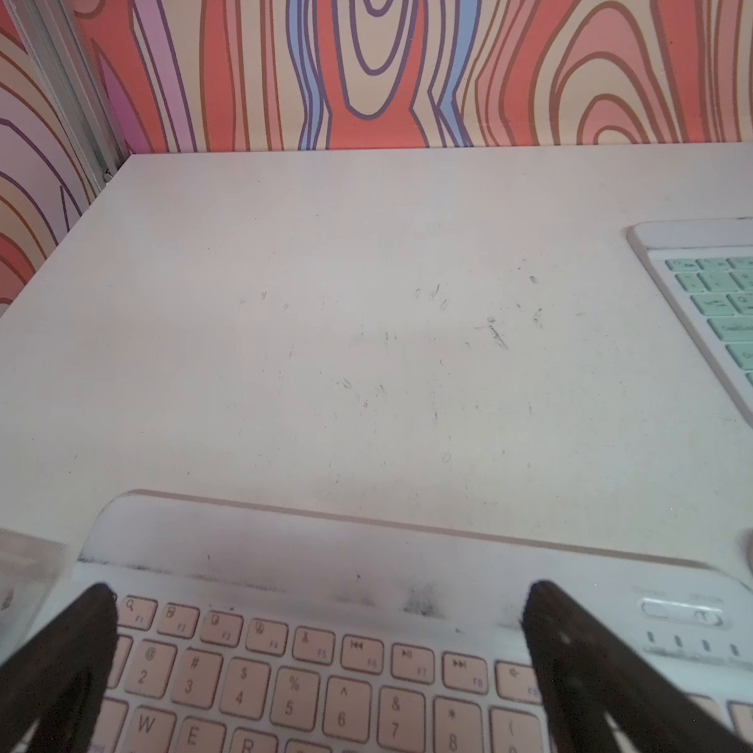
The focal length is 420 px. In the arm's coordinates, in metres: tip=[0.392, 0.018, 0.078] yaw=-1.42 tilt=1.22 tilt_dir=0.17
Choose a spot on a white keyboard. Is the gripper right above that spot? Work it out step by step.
White keyboard: at (314, 634)
Where the gripper would land: (328, 666)
Gap right in the image ≈ -0.005 m
Gap up in the image ≈ 0.009 m
Image right, in the arm's axes = (cos(yaw), sin(yaw)) = (cos(-1.42), sin(-1.42)) = (0.150, -0.989)
Image up, in the arm's axes = (-sin(yaw), cos(yaw)) = (0.989, 0.150)
Move = gap right × image right + gap up × image up = -0.005 × (0.150, -0.989) + 0.009 × (0.989, 0.150) = (0.008, 0.006) m
New position = tip + move = (0.392, 0.018) + (0.008, 0.006) = (0.400, 0.024) m
Distance to move = √(0.008² + 0.006²) = 0.010 m
Lined up (within 0.02 m)? 0.010 < 0.02, so yes
